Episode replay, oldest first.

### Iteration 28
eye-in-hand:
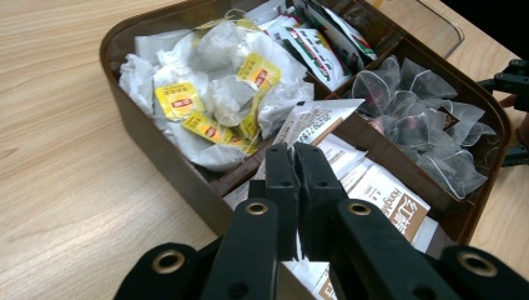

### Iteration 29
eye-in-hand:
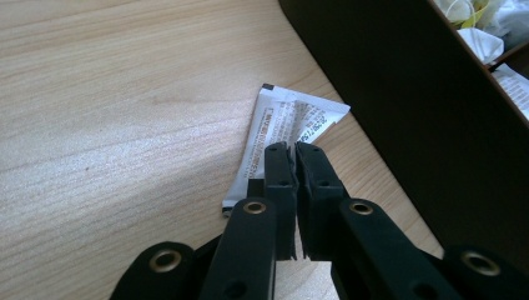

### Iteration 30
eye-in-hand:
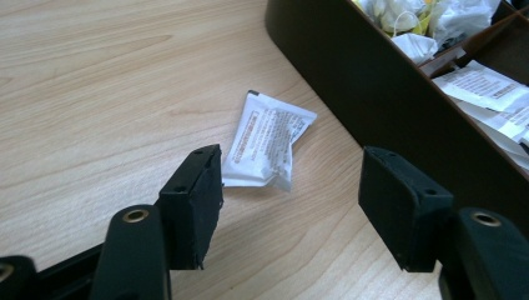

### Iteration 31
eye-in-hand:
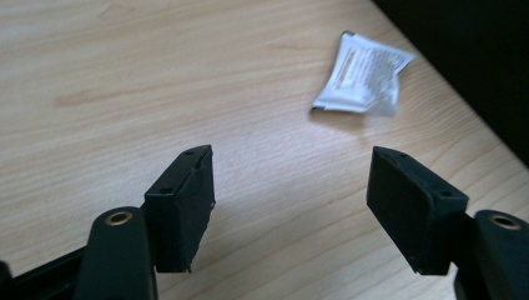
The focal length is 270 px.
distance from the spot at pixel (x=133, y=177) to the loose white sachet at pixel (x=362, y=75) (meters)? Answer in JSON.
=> {"estimate_m": 0.130}
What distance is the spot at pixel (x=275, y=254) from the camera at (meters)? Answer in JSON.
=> {"estimate_m": 0.114}
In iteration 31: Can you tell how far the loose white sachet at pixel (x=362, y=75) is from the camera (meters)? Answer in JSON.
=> {"estimate_m": 0.150}
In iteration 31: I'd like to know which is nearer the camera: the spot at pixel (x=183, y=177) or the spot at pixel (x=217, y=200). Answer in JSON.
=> {"estimate": "spot at pixel (x=183, y=177)"}
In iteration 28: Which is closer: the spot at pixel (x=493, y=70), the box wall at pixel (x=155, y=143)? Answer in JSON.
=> {"estimate": "box wall at pixel (x=155, y=143)"}
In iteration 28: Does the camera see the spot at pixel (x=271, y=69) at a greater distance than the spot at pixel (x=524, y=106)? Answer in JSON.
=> {"estimate": false}
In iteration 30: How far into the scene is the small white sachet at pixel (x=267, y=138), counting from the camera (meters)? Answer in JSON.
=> {"estimate_m": 0.152}
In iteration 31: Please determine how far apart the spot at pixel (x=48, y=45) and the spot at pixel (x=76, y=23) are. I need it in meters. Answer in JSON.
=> {"estimate_m": 0.021}
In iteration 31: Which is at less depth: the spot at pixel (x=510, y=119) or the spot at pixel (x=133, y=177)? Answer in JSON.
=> {"estimate": "spot at pixel (x=133, y=177)"}
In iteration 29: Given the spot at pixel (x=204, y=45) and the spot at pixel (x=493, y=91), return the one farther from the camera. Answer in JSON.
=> {"estimate": "spot at pixel (x=204, y=45)"}
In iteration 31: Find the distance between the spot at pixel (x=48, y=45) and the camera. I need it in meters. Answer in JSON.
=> {"estimate_m": 0.149}
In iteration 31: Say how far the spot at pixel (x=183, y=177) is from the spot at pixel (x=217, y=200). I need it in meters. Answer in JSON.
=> {"estimate_m": 0.050}
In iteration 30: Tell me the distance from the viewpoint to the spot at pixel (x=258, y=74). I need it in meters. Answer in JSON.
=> {"estimate_m": 0.183}
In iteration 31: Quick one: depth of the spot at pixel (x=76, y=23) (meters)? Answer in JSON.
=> {"estimate_m": 0.158}
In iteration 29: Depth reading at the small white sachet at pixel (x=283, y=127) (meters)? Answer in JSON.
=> {"estimate_m": 0.117}
